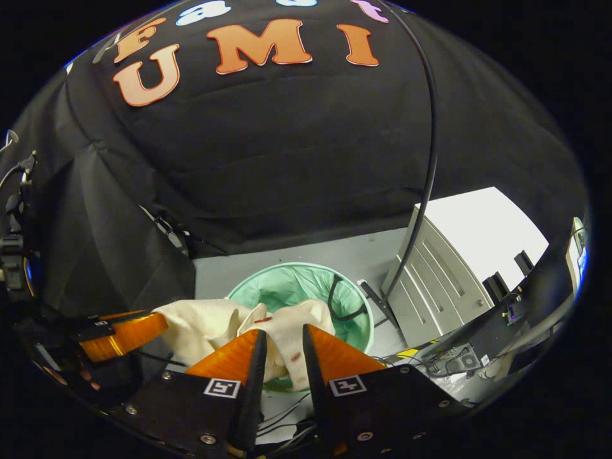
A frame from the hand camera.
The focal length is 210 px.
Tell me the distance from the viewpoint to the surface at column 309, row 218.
It's about 41.3 in away.
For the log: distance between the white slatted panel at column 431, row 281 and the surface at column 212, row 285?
Best guess: 41.7 in.
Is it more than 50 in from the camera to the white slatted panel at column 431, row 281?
nope
